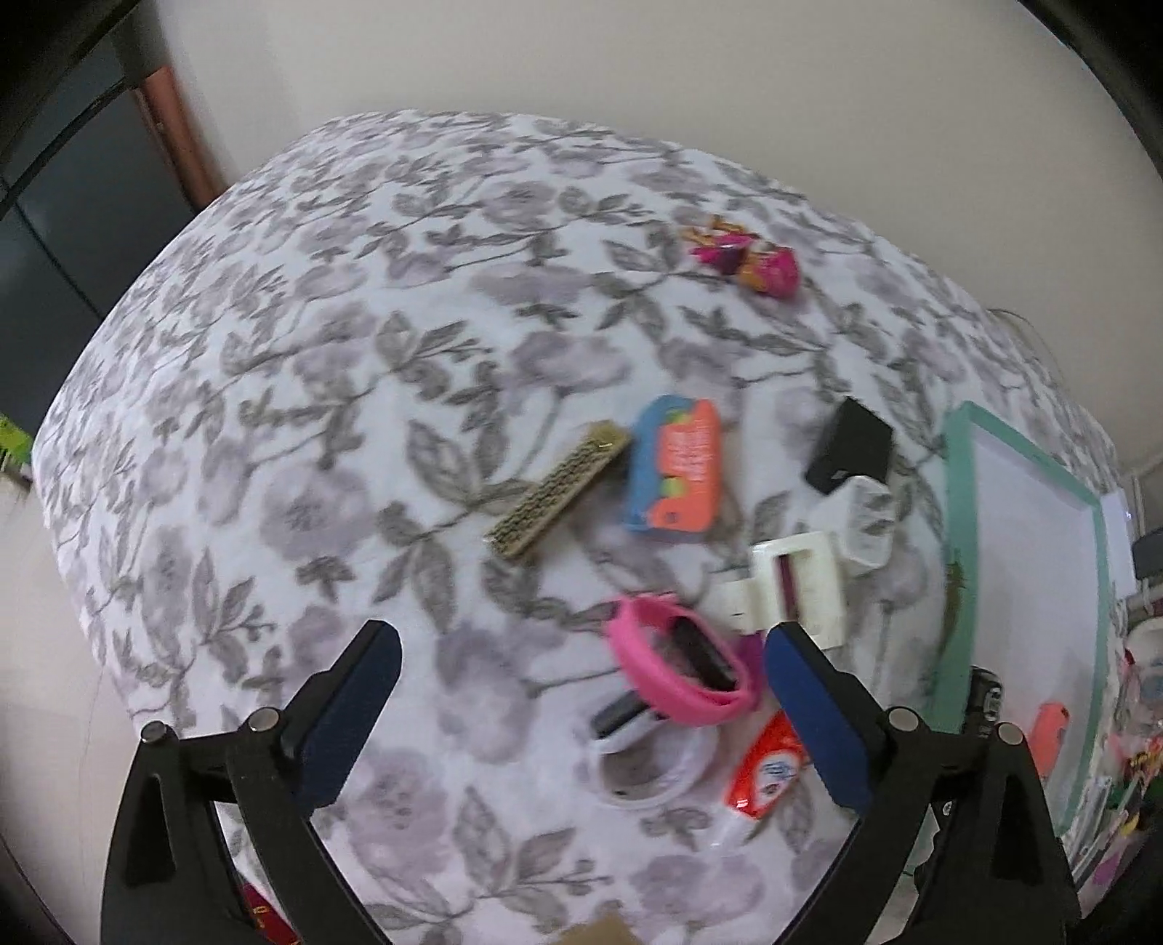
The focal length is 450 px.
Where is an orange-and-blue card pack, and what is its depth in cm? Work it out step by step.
Pixel: (675, 465)
Opposite edges: (630, 461), (721, 470)
Apparent span = sqrt((721 - 630)**2 + (470 - 461)**2) = 91 px
True span ~ 4.4 cm
Distance = focal length * true span / apparent span = 450 * 4.4 / 91 = 21.8 cm
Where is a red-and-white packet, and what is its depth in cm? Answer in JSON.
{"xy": [766, 774], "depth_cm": 15.6}
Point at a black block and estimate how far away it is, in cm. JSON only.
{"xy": [850, 448], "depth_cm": 20.1}
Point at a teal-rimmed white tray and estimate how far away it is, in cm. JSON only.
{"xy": [959, 509], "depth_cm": 20.4}
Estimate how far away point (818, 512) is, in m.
0.209
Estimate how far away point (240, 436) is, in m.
0.230
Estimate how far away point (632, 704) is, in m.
0.162
